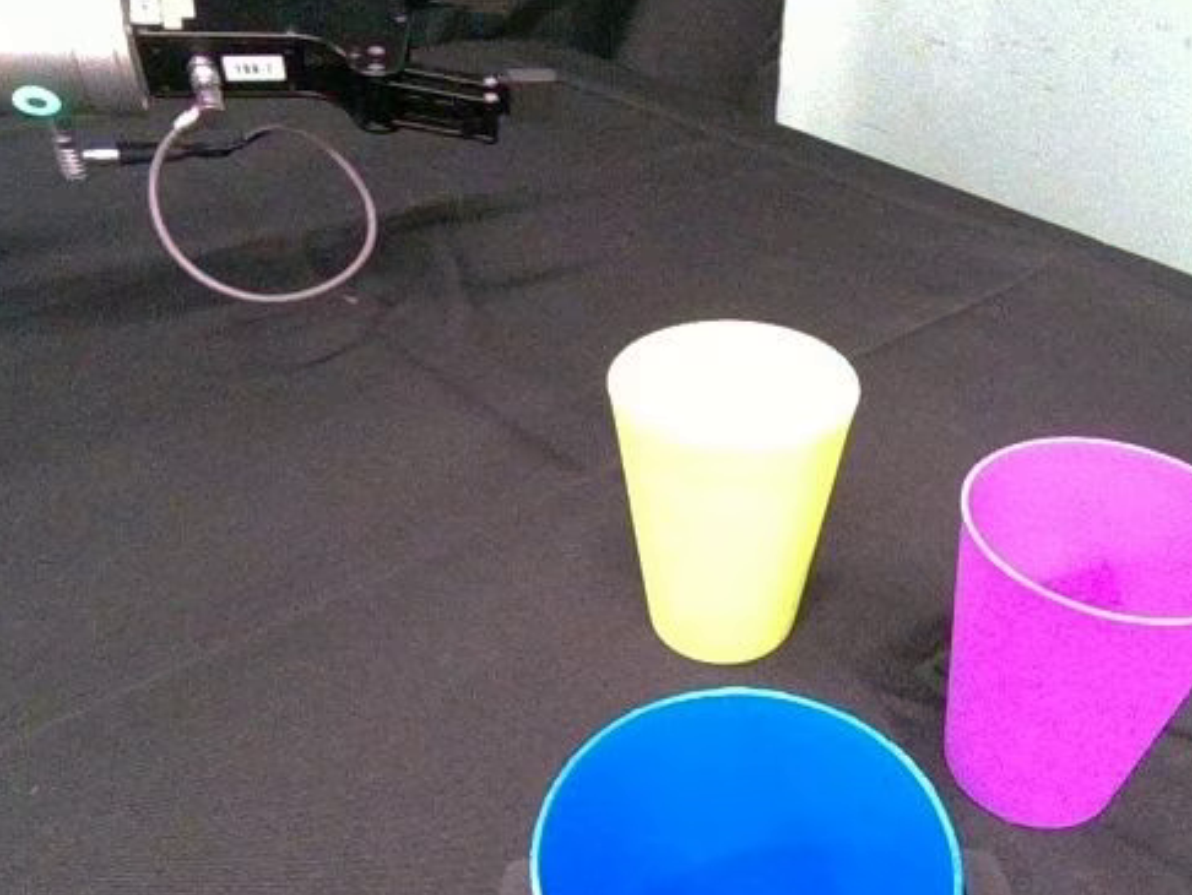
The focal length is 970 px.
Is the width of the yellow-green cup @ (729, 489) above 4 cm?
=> Yes.
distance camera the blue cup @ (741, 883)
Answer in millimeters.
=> 188 mm.
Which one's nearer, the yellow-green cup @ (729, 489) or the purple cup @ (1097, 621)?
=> The purple cup.
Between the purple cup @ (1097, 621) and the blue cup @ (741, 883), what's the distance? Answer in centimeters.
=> 8.5 cm.
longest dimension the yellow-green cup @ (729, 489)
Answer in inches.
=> 3.7 in.
